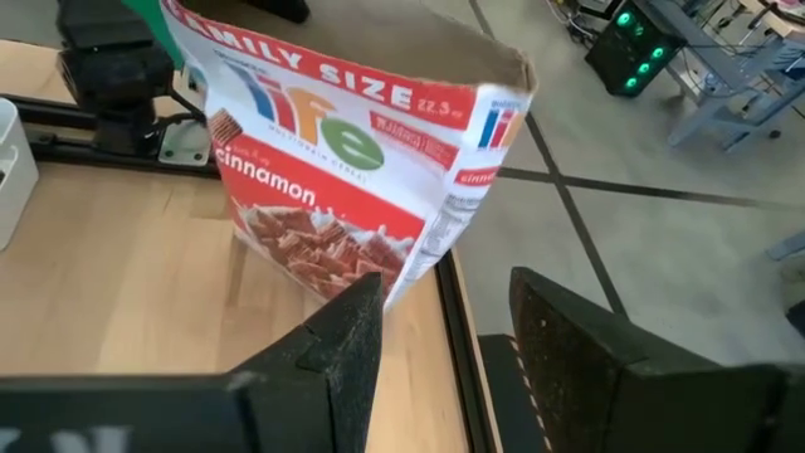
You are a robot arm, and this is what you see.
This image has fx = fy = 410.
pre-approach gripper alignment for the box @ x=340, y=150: 0.053 m to the left, 0.007 m up
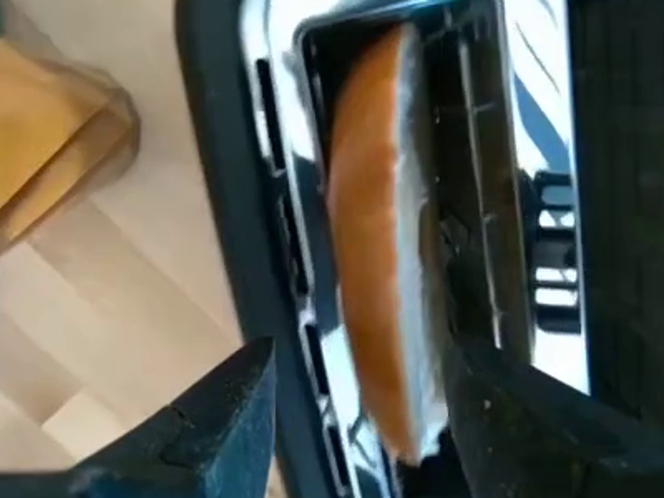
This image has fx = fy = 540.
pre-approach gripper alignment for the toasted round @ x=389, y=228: 0.005 m to the right, 0.030 m up
